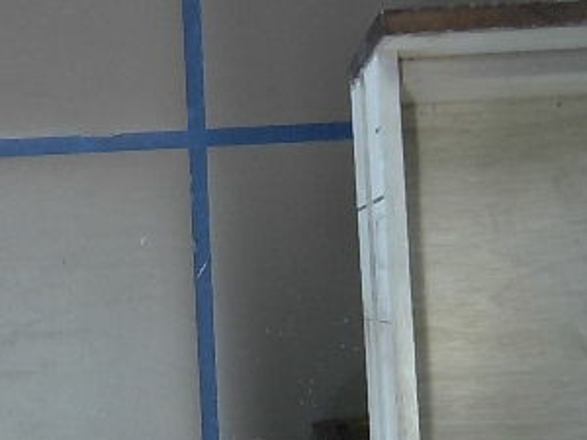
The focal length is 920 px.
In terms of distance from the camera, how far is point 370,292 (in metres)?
0.397

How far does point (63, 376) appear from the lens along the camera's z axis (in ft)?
1.664

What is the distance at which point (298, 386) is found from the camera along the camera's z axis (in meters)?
0.521

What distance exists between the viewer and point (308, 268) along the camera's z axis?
1.701 ft

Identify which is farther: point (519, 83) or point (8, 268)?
point (8, 268)

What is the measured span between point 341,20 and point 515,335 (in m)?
0.203

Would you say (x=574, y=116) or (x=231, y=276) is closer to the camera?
(x=574, y=116)

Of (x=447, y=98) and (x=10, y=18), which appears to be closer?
(x=447, y=98)

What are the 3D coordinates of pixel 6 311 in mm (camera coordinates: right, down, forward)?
(-162, 51, 502)

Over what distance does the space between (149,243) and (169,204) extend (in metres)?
0.024

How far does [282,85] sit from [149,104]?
74mm

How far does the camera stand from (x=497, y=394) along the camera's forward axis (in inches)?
15.90

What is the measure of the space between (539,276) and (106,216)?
9.15 inches

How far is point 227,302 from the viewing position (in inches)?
20.26

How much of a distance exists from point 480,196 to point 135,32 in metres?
0.211

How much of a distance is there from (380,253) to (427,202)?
4.7cm

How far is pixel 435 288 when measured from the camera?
1.332 feet

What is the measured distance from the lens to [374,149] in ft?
1.218

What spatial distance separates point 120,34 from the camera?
502mm

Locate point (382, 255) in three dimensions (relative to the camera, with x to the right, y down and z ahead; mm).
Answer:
(35, 14, 370)

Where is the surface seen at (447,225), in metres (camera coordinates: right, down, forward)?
(0.066, 0.003, 0.410)
